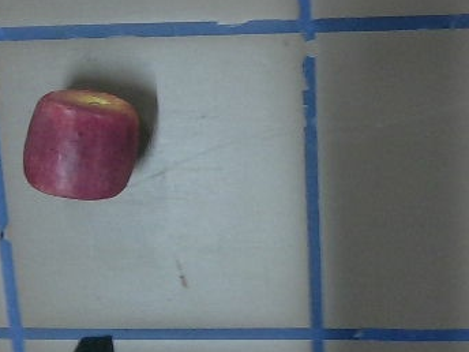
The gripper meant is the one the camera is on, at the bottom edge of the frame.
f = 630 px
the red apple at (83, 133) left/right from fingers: 12.6 cm to the left
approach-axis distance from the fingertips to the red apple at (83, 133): 25.4 cm
